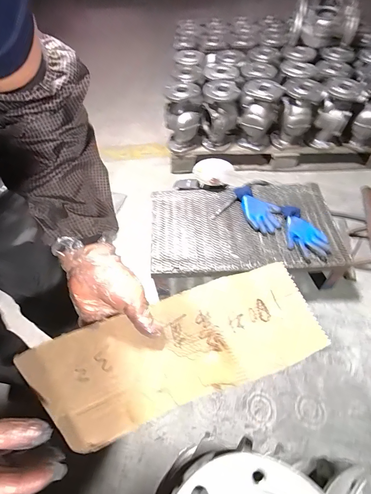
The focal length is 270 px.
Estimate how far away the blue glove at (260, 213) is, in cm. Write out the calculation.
Edge pixels: (233, 191), (281, 226)
True size ~ 22.5 cm
Size in the image = sqrt((281 - 233)**2 + (226 - 191)**2) = 59 px
Distance = focal length * true size / size in the image = 270 * 22.5 / 59 = 103.0 cm
